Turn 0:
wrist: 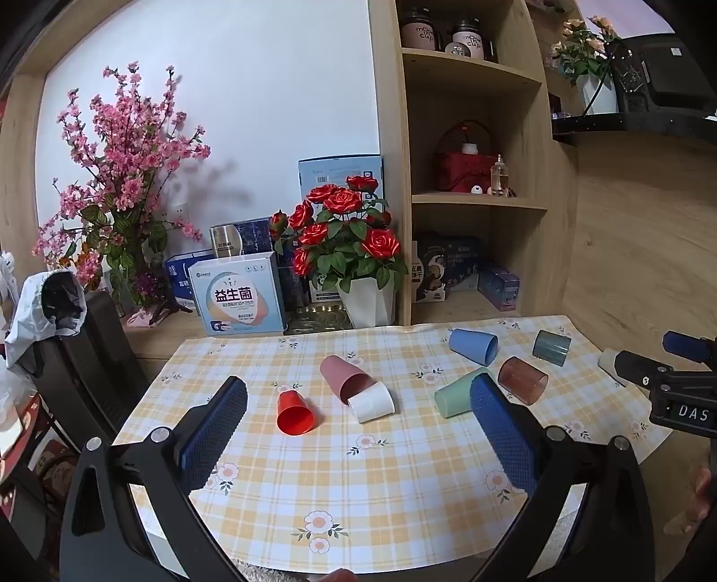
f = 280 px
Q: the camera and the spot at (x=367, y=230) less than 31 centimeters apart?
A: No
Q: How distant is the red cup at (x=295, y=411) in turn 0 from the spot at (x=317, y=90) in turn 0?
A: Roughly 98.4 centimeters
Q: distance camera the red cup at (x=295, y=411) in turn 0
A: Roughly 46.1 centimeters
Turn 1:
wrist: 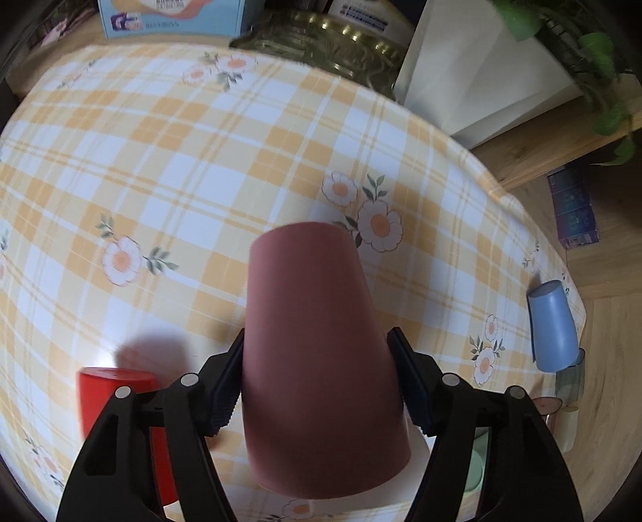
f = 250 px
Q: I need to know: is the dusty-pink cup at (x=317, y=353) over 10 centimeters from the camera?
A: No
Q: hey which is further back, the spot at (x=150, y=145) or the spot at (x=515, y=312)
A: The spot at (x=515, y=312)
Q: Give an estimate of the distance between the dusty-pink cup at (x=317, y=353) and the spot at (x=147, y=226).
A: Roughly 12.8 centimeters
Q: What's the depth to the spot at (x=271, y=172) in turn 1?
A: Roughly 15.5 centimeters
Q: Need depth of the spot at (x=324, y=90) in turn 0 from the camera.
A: Roughly 77.0 centimeters
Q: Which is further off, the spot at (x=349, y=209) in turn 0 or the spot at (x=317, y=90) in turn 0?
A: The spot at (x=317, y=90) in turn 0
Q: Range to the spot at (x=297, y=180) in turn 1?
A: Roughly 15.9 centimeters
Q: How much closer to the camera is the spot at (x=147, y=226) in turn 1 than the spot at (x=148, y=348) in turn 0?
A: 62.6 centimeters
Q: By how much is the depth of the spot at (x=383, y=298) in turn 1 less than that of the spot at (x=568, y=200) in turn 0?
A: 42.4 centimeters
